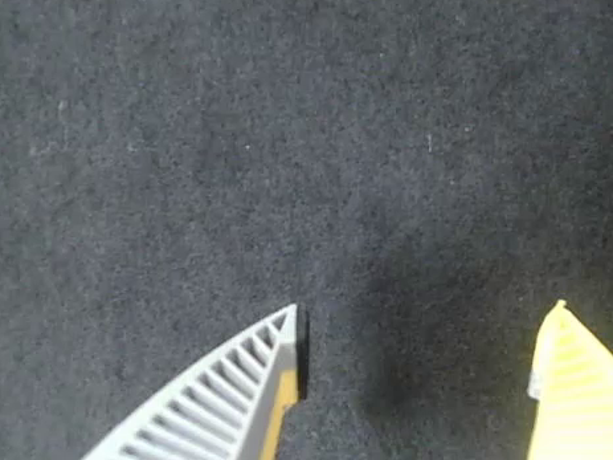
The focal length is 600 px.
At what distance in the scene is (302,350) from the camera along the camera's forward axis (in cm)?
11.5

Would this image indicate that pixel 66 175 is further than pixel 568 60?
Yes

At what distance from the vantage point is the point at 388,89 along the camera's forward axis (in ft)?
0.485

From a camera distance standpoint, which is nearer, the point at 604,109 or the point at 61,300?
the point at 604,109

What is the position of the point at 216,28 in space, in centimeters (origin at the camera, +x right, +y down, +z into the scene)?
(-2.3, -5.2, 15.8)

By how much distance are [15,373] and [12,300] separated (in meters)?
0.019

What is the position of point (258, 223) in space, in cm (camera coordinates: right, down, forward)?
(-1.2, -0.2, 15.2)

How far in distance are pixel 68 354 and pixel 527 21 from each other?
0.465ft

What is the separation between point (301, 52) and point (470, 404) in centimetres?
9.5

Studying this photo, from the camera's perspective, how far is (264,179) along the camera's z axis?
15.3 centimetres

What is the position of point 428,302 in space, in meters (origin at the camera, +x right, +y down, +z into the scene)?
(0.029, 0.017, 0.142)

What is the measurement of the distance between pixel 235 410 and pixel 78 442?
0.267 feet

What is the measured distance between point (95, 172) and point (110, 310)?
36 millimetres

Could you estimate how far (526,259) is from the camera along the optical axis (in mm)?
138

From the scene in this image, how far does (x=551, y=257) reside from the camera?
137 millimetres

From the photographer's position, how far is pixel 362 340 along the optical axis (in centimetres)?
14.4

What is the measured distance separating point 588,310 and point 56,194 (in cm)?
13.6

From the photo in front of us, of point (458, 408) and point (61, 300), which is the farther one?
point (61, 300)

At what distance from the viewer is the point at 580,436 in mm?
88

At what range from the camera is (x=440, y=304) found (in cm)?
14.1

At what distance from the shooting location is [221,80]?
15.7 centimetres
